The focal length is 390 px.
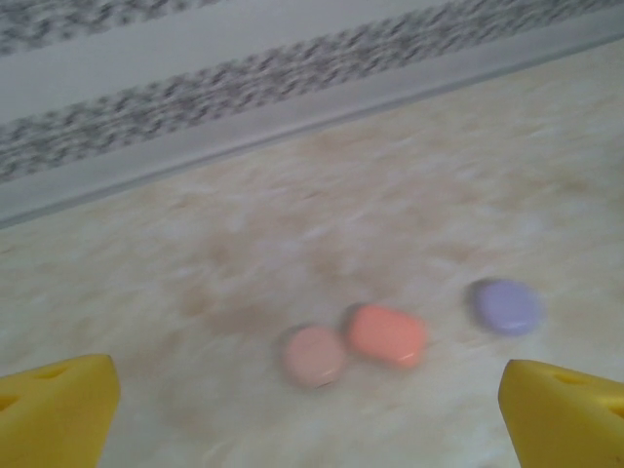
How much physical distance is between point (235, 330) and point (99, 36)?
33.4cm

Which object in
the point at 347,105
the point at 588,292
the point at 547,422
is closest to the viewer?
the point at 547,422

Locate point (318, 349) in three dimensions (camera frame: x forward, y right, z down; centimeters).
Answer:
(30.9, 1.0, 9.0)

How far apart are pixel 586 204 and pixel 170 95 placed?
18.91 inches

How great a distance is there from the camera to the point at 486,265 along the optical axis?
14.20 inches

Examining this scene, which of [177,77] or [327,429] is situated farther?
[177,77]

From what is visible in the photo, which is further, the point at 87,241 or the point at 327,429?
the point at 87,241

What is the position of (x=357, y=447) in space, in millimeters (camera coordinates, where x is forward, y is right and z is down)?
(278, 38, 153)

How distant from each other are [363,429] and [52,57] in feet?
1.528

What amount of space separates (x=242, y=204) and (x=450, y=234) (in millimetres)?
232

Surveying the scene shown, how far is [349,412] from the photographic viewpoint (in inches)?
11.54

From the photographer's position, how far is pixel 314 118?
548mm

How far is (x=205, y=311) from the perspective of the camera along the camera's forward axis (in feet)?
1.196

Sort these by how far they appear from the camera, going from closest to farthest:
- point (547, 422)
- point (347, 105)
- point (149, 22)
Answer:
point (547, 422) → point (149, 22) → point (347, 105)

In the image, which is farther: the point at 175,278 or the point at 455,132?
the point at 455,132

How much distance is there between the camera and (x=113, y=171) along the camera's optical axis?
50.8 cm

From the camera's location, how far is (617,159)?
1.397 feet

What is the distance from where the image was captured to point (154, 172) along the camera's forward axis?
0.520 metres

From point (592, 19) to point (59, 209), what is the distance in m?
0.817

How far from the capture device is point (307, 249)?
1.303 feet

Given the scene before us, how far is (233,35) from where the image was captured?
0.438m

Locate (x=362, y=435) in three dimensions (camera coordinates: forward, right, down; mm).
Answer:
(282, 42, 147)

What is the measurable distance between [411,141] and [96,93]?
0.381 m
